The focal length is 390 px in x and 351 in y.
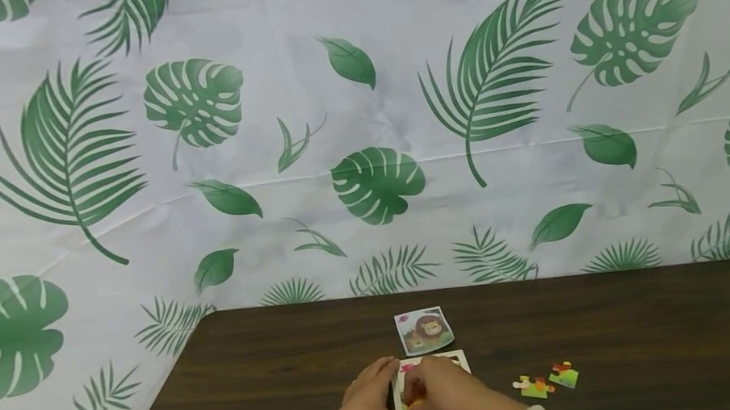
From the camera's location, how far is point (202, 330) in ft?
2.282

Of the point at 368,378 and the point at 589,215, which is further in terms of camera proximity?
the point at 589,215

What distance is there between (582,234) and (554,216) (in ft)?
0.213

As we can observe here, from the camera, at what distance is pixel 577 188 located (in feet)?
1.997

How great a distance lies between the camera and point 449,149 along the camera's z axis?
586 mm

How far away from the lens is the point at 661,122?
553 millimetres

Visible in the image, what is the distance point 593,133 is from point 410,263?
37.3 centimetres

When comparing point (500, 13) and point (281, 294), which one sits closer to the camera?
point (500, 13)

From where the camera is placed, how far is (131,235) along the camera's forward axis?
0.581 metres

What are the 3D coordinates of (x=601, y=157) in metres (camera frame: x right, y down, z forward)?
(0.365, -0.082, 0.581)

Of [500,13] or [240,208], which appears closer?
[500,13]

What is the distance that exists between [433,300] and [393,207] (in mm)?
204

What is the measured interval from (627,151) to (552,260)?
230 millimetres

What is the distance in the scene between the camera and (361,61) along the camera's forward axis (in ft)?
1.724

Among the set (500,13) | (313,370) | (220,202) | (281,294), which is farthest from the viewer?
(281,294)

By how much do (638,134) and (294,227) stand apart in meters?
0.561

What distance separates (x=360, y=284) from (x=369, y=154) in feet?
0.891

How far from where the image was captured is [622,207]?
0.617 metres

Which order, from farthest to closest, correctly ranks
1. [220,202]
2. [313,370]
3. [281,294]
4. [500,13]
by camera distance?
[281,294]
[220,202]
[313,370]
[500,13]

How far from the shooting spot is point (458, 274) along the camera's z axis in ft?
2.252

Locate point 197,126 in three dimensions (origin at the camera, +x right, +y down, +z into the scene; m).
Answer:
(-0.245, -0.128, 0.580)

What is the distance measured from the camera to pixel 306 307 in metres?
0.717

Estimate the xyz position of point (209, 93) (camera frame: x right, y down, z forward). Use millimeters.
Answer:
(-218, -174, 555)
